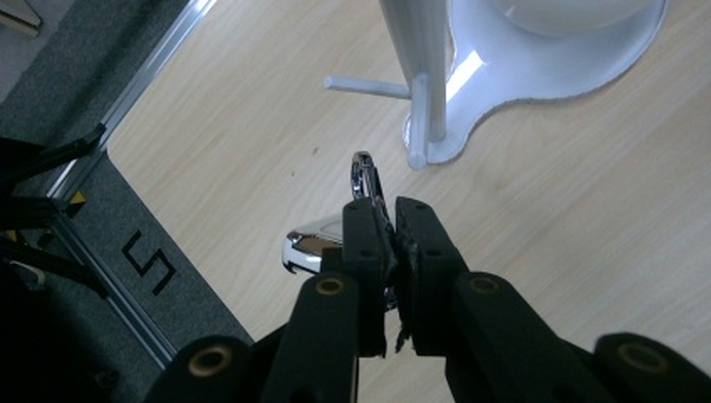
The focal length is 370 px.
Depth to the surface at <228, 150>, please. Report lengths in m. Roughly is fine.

0.39 metres

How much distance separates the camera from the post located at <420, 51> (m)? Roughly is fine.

0.14 metres

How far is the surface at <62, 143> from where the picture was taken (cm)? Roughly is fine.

122 centimetres

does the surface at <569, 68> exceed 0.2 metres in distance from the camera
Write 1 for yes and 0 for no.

1

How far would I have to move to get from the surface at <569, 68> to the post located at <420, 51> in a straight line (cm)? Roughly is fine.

24 centimetres

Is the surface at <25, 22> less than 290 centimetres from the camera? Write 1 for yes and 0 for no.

1

